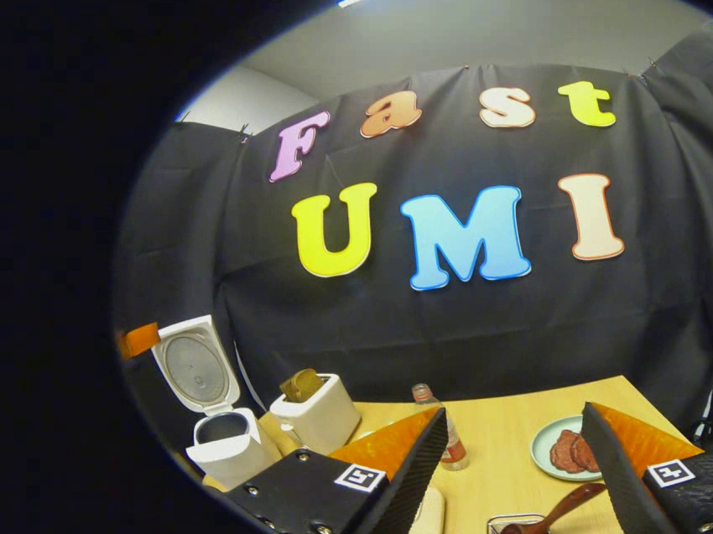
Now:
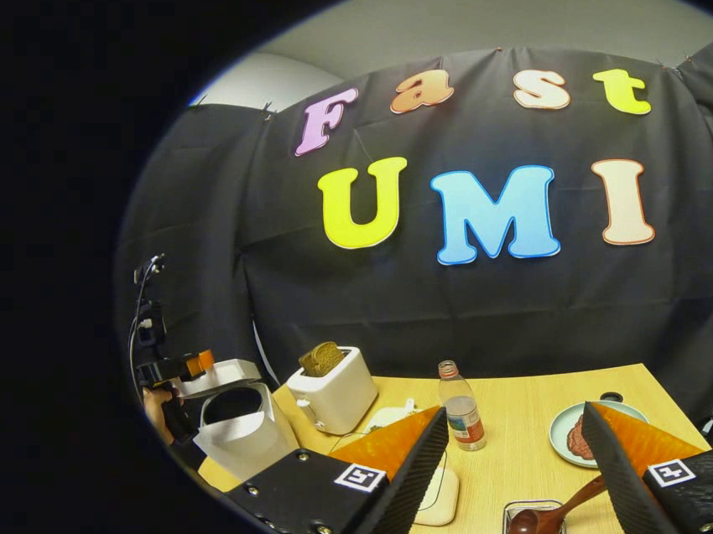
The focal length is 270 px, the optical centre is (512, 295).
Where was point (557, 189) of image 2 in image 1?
[525, 208]
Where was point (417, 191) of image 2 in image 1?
[388, 216]
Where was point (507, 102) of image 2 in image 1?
[474, 122]
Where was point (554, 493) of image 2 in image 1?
[538, 507]
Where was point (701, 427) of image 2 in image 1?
[692, 431]
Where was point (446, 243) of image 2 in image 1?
[418, 268]
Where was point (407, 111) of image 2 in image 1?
[376, 135]
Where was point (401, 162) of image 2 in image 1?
[371, 188]
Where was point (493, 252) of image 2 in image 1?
[465, 276]
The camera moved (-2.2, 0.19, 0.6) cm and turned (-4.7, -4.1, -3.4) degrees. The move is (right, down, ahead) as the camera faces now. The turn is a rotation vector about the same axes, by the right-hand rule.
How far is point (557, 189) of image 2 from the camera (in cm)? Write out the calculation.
Same point in image 1: (525, 208)
Lens distortion: too large to triangulate
Estimated depth ≈ 70.2 cm
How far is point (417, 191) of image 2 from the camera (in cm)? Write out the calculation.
Same point in image 1: (388, 216)
Lens distortion: too large to triangulate
Estimated depth ≈ 69.8 cm
